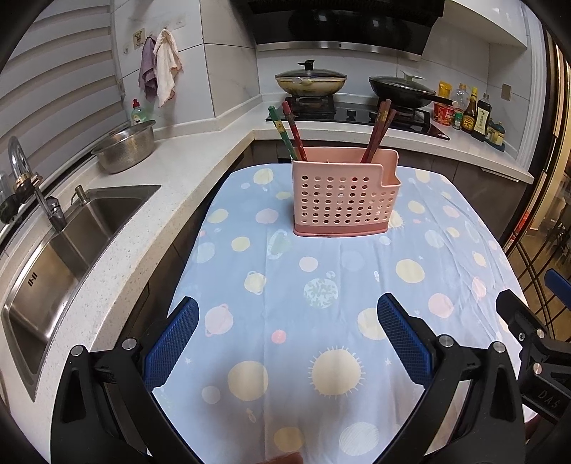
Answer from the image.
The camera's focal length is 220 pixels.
How far is the surface at (x=392, y=100) from where the picture was taken?
Answer:
29.4 inches.
Less than 20 inches between the lens and the surface at (x=367, y=188)? Write 1 for yes and 0 for no.
Answer:
1
Work out whether the surface at (x=347, y=401) or the surface at (x=261, y=220) is the more distant one.
Answer:
The surface at (x=261, y=220).
